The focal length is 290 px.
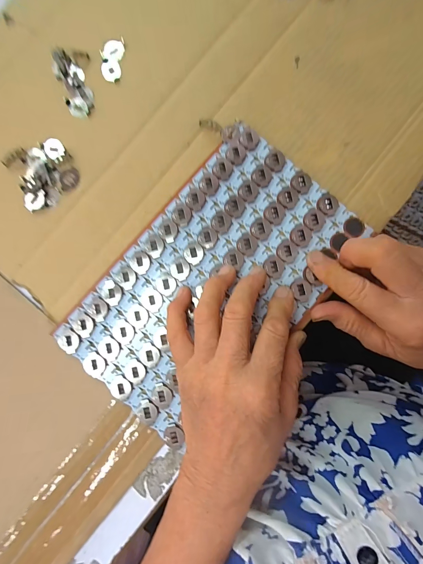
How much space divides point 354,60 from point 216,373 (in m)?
0.303

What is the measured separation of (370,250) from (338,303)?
4.8cm

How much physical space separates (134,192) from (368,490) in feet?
0.963

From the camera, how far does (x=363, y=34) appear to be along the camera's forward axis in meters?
0.269

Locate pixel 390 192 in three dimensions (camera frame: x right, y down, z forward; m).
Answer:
(0.157, -0.079, 0.255)

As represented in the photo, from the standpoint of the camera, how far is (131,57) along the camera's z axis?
272 millimetres

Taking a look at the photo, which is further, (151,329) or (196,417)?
(151,329)

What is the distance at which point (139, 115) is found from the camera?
0.267 m

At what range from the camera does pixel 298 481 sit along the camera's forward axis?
226 mm

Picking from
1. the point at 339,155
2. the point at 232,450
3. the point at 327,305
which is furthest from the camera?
the point at 339,155

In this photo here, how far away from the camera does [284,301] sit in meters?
0.232

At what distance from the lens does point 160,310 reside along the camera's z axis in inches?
9.86

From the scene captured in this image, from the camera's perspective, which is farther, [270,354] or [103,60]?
[103,60]

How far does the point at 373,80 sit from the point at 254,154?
0.132 m

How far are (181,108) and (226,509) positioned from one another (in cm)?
32.3

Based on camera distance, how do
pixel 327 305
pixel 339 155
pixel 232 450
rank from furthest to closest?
pixel 339 155 → pixel 327 305 → pixel 232 450

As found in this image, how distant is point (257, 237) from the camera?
0.252 m

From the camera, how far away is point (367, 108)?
0.263 m

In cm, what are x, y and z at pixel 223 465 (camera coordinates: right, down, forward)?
(0.8, 12.6, 20.0)

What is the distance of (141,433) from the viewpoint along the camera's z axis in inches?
9.61

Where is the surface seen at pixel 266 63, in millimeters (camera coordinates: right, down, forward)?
(51, -201, 268)

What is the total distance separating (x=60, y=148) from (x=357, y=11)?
0.302 m

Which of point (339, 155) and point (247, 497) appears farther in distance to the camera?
point (339, 155)
